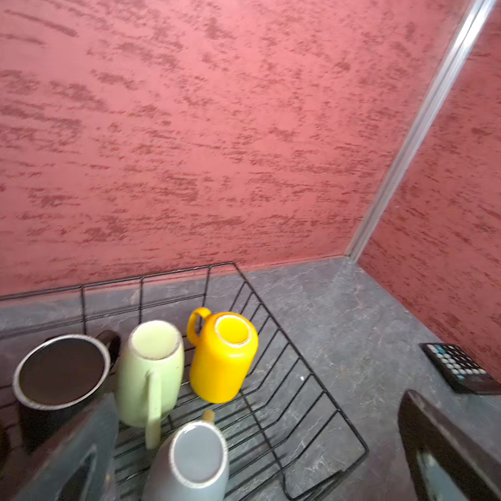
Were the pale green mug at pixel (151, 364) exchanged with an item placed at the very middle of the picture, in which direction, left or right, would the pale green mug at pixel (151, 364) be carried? Right.
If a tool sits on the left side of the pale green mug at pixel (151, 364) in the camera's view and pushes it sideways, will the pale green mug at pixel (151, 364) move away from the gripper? No.
